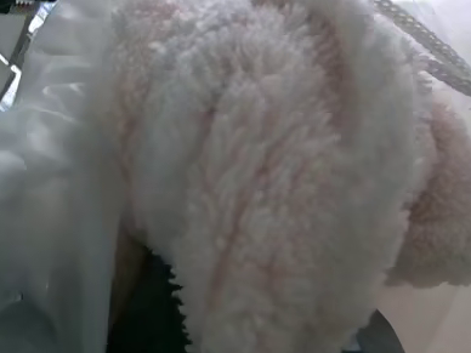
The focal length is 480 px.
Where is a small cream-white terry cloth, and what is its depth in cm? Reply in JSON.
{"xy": [216, 87], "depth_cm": 5.7}
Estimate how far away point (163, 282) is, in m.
0.06
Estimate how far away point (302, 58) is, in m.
0.06
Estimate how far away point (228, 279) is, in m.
0.06
